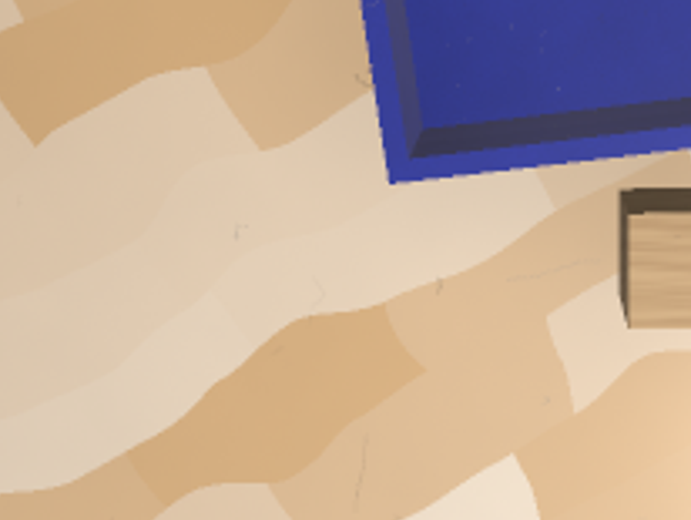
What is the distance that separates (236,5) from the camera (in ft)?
0.988

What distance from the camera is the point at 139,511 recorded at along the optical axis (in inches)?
13.43

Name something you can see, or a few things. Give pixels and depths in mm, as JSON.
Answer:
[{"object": "block", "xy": [682, 256], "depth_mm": 273}]

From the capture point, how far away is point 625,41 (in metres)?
0.287

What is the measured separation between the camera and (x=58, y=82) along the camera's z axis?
31.2cm

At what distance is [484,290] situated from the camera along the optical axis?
311 mm

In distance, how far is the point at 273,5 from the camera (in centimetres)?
30.0

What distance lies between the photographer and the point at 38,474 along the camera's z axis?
342 mm
